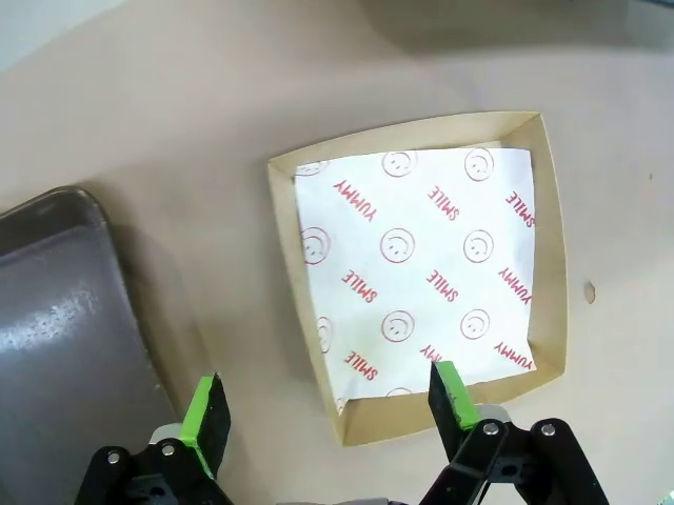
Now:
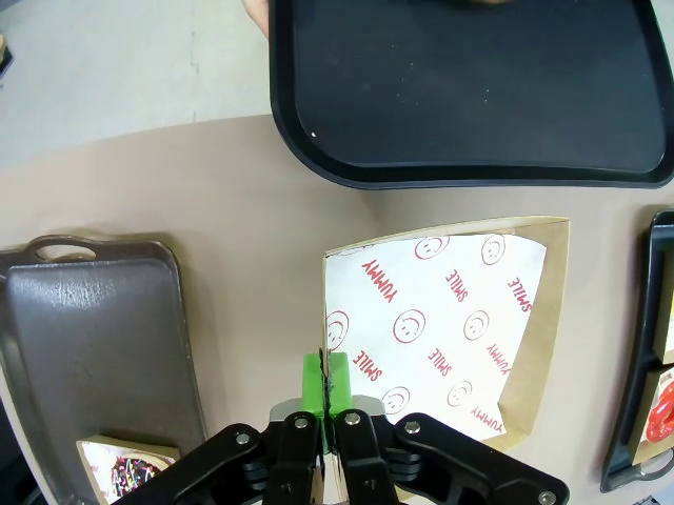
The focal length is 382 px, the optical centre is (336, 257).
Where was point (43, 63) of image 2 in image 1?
out of view
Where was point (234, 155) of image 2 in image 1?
[183, 28]
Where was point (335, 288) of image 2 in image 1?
moved
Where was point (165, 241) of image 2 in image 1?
[90, 194]
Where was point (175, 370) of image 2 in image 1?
[149, 409]
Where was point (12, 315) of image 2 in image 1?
out of view
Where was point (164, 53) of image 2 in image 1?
out of view
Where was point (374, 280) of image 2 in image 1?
moved
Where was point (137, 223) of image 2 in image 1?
[47, 179]
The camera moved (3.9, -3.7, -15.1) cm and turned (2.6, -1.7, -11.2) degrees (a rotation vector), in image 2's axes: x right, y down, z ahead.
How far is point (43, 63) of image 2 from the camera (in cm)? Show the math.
In image 1: out of view, so can't triangulate
Depth by eye ≈ 31.1 cm
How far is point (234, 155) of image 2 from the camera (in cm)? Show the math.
In image 1: (183, 28)
Lens distortion: too large to triangulate
Depth by eye ≈ 32.7 cm
